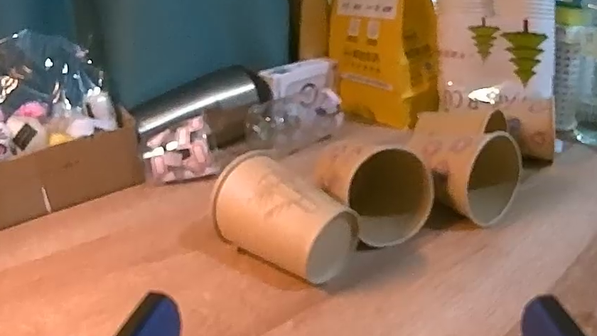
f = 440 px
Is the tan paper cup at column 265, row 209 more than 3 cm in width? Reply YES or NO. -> YES
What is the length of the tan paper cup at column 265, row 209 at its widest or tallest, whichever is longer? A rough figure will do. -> 10 cm
